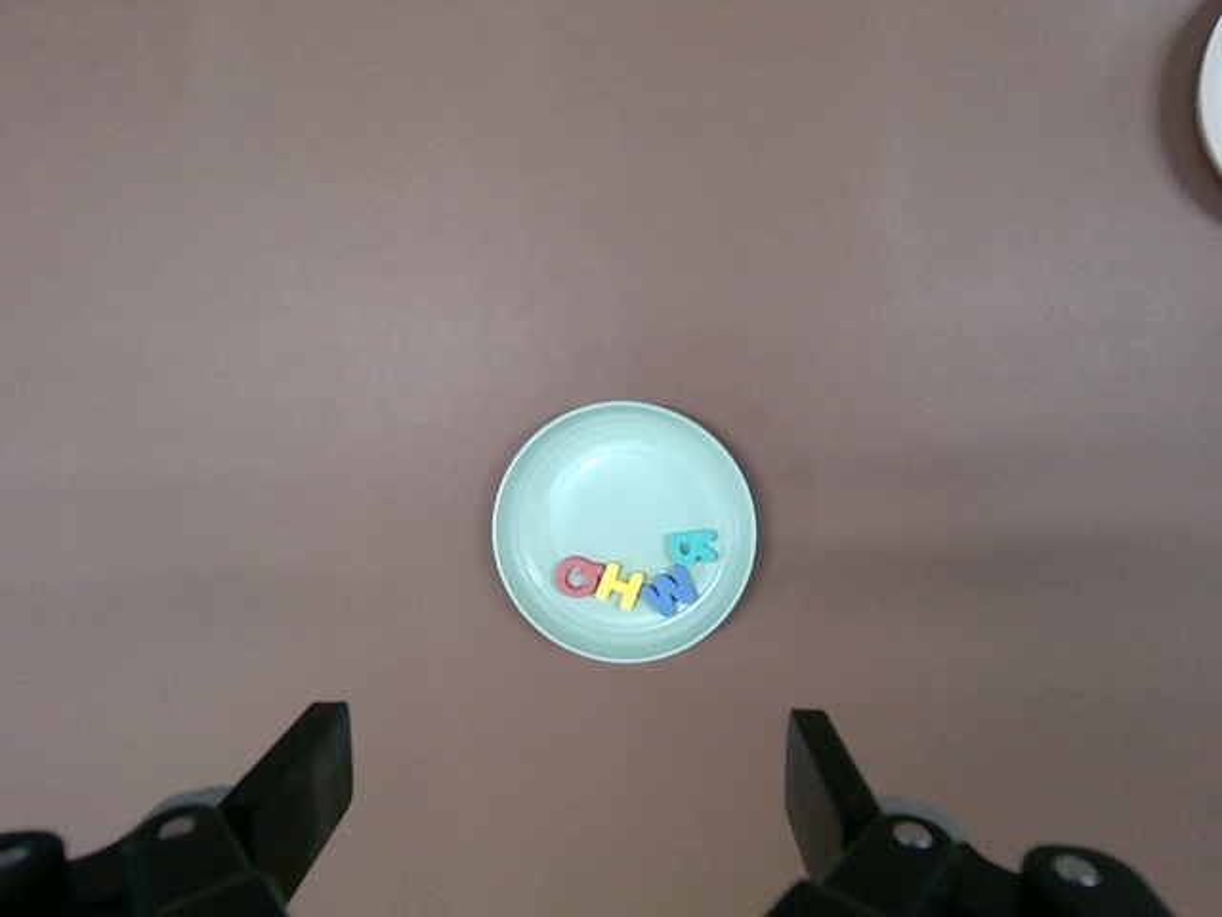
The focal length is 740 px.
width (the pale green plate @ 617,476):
19.8 cm
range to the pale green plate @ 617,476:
57.6 cm
